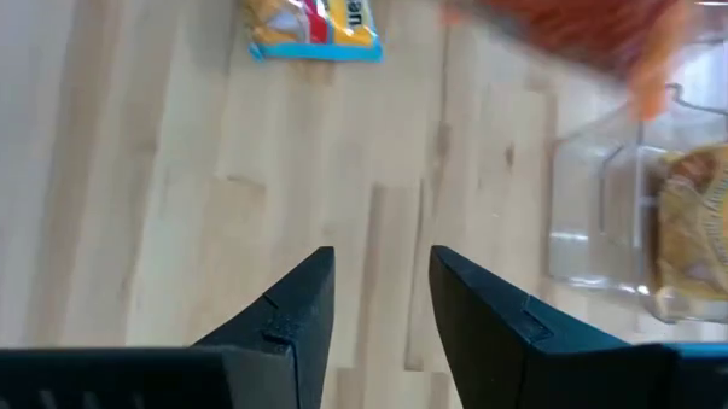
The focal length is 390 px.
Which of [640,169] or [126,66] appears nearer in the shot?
[126,66]

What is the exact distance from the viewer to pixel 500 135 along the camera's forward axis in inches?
14.60

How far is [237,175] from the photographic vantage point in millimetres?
318

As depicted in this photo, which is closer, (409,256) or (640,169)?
(409,256)

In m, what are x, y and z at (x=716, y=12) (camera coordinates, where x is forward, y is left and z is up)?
(0.434, -0.383, 0.209)

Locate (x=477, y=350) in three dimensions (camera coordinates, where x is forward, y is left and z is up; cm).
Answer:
(8.1, -2.3, -3.0)

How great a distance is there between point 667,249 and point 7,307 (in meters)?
0.552

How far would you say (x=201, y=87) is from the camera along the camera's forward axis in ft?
1.039

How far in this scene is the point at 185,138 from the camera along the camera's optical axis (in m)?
0.311

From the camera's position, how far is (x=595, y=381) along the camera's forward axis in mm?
49

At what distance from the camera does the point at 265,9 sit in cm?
29.8

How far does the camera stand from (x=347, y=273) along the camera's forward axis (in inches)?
13.00

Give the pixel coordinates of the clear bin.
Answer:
(609, 215)

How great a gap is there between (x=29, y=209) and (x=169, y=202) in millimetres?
99

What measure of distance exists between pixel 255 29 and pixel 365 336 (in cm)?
26.1

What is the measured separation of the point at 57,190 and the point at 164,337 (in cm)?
13.8

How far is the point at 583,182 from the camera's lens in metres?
0.385

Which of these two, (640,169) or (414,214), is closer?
(414,214)
